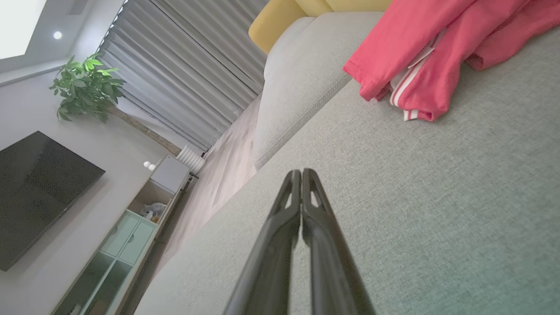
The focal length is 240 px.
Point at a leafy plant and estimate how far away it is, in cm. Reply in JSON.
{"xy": [85, 90], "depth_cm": 261.8}
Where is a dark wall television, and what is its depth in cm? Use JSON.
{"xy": [29, 197], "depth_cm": 183.3}
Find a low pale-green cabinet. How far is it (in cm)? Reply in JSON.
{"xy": [132, 236], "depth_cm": 203.1}
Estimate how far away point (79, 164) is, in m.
2.318
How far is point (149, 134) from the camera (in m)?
3.178
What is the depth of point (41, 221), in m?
1.798
